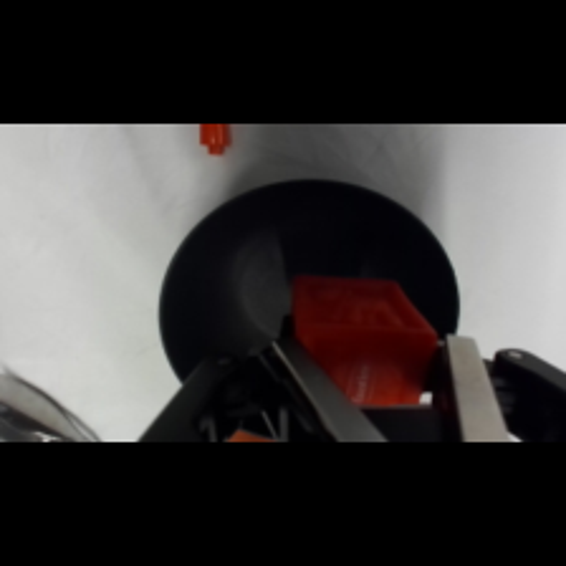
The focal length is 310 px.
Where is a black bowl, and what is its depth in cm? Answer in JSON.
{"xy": [226, 291], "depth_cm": 22.7}
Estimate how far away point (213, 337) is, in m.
0.221
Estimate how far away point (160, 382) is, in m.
0.269
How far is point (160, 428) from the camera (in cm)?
7.8
